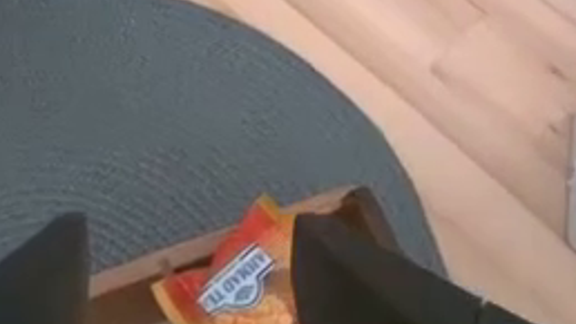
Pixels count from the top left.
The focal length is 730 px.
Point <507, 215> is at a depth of 14.3 inches.
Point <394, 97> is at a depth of 14.7 inches.
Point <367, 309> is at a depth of 3.4 inches.
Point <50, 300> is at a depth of 2.9 inches.
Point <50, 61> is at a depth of 13.6 inches.
